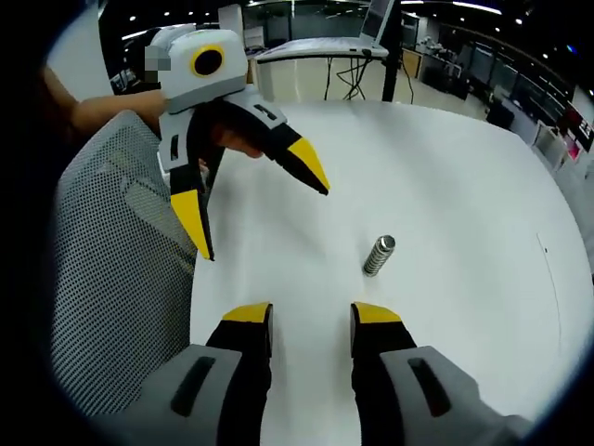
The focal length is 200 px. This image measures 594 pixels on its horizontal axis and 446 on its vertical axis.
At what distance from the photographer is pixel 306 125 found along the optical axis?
0.35 m

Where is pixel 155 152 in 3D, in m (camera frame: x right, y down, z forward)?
(-0.186, -0.085, 0.182)

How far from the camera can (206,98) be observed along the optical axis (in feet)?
0.40

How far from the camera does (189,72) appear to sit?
0.298 ft

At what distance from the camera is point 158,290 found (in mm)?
166

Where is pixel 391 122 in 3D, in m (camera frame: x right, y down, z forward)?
(0.190, -0.216, 0.363)

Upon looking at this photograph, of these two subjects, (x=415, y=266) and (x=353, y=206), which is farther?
(x=353, y=206)

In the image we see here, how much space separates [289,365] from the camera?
13.5 centimetres

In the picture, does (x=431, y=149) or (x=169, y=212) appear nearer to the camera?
(x=169, y=212)

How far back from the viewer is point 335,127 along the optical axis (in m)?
0.34

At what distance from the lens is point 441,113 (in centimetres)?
41.6

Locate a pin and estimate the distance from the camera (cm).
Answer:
[387,242], 13.6 cm

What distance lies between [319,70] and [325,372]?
121.64 inches

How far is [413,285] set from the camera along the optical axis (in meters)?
0.17

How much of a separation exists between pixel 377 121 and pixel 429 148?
0.413 ft

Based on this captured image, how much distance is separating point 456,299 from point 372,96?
2674 mm

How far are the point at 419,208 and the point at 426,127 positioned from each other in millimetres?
275

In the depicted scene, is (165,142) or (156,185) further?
(156,185)
